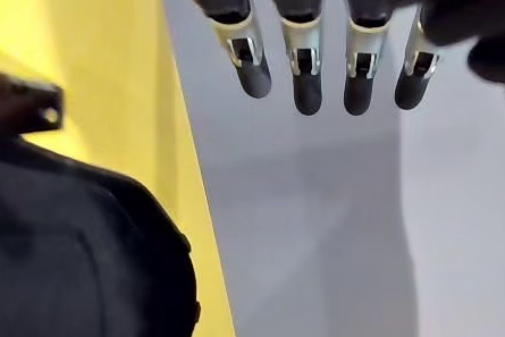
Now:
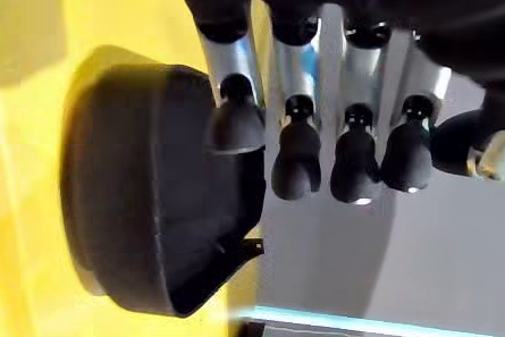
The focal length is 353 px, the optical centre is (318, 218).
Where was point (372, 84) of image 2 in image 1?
moved
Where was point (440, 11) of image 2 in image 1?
on the gripper
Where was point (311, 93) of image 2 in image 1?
moved
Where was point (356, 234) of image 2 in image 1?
[373, 303]
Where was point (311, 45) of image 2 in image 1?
moved
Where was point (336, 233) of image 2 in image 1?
[347, 309]
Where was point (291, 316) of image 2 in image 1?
out of view
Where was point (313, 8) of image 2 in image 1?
on the gripper
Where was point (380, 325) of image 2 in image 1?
out of view
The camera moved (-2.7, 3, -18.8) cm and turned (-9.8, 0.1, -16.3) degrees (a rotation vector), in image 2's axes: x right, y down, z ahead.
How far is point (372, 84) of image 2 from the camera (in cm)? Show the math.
Same point in image 1: it moved, so can't triangulate
Depth ~ 10.9 cm
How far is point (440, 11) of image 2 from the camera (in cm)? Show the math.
Same point in image 1: it moves with the camera, so can't triangulate
Depth ~ 5.3 cm
